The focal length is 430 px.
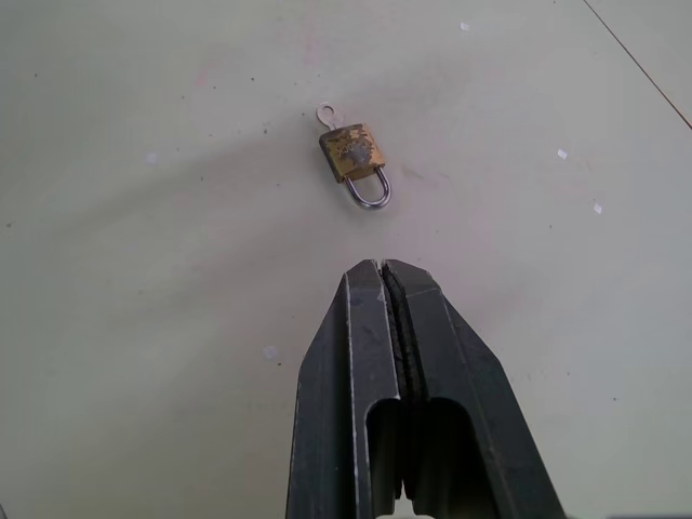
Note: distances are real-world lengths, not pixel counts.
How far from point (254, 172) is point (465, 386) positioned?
0.481 ft

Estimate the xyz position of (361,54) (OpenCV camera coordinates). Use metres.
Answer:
(0.011, -0.105, 0.220)

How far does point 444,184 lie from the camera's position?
8.00 inches

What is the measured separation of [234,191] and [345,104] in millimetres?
72

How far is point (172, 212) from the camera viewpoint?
0.170 meters

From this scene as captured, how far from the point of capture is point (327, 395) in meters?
0.062

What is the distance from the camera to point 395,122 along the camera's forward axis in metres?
0.210

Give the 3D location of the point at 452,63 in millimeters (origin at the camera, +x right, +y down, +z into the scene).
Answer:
(60, -105, 228)

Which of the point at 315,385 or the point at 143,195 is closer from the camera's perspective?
the point at 315,385

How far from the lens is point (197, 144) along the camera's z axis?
0.604 feet

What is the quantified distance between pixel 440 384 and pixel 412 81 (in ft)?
0.636

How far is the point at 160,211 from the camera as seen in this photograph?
170mm

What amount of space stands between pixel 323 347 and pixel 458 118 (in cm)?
18.3

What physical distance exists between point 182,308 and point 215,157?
0.068 metres

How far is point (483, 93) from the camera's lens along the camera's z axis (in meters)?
0.225

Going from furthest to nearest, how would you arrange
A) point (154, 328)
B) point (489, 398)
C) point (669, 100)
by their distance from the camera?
1. point (669, 100)
2. point (154, 328)
3. point (489, 398)

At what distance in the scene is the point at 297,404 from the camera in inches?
2.41

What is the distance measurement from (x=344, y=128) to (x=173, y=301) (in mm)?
106

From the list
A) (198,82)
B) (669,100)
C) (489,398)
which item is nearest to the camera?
(489,398)

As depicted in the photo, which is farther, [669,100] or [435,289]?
[669,100]

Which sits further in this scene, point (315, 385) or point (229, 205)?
point (229, 205)

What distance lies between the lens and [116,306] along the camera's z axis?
0.153m

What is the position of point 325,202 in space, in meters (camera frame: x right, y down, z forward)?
(-0.006, -0.024, 0.188)
